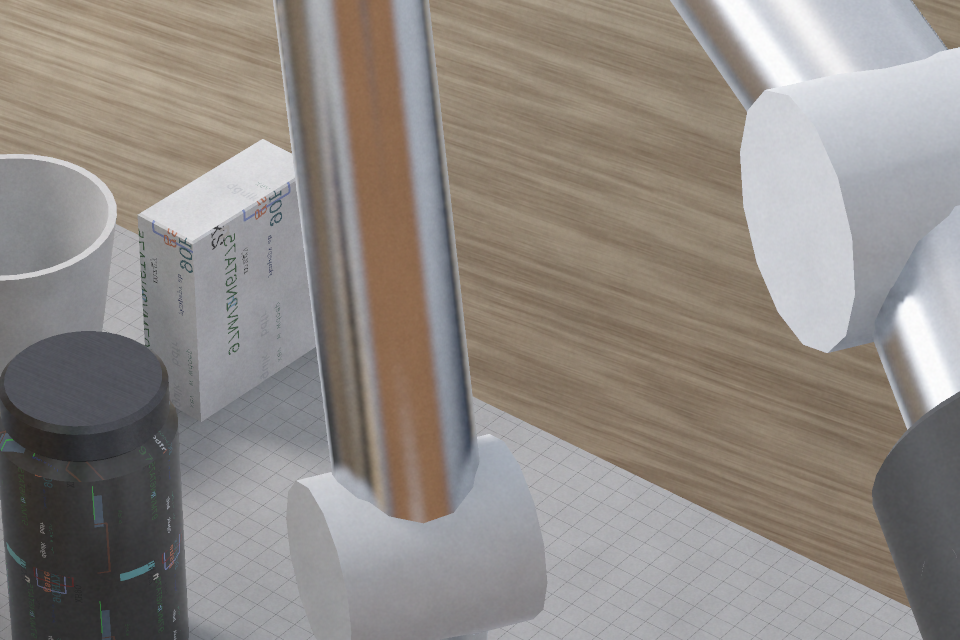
What's the camera's distance to the box at pixel column 226, row 280? A rough figure will do. Answer in a sentence. -> It's about 1.5 metres away.
how far away is the surface at column 325, row 288 from the camera in this shot
A rough figure will do. Tell me briefly. -> Maybe 1.3 metres.
What's the range from the camera to the surface at column 225, row 296? A rough figure will do. Tell me briefly. -> Approximately 1.5 metres.
Ranking the surface at column 736, row 139 and the surface at column 271, row 596 by distance from the camera, which comes out farther? Answer in a sentence. -> The more distant is the surface at column 736, row 139.
What's the spatial distance between the box at pixel column 226, row 280 and the jar at pixel column 91, row 492? A rough figure will do. Answer in a sentence. -> They're about 0.2 metres apart.
